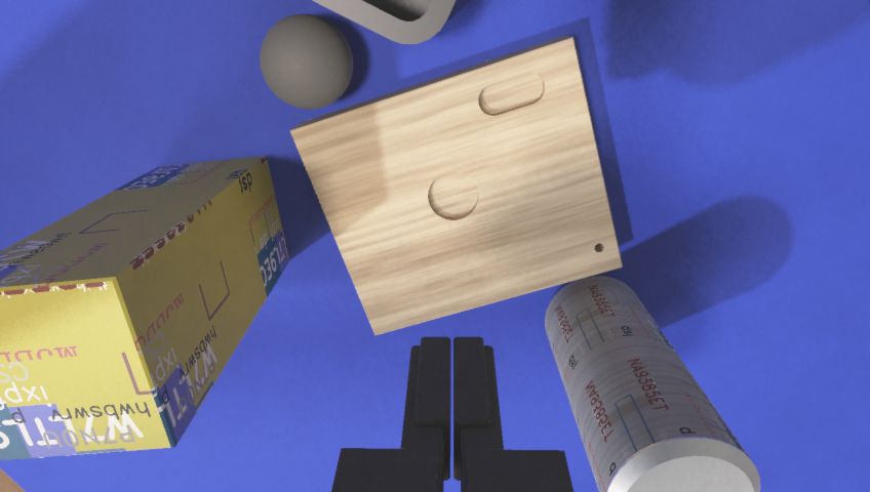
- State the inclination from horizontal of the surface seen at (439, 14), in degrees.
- approximately 0°
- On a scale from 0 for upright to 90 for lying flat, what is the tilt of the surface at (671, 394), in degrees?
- approximately 0°
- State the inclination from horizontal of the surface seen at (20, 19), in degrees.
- approximately 0°
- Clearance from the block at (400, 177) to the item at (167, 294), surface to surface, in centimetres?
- approximately 2.3 centimeters
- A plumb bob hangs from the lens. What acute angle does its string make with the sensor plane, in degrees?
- approximately 68°
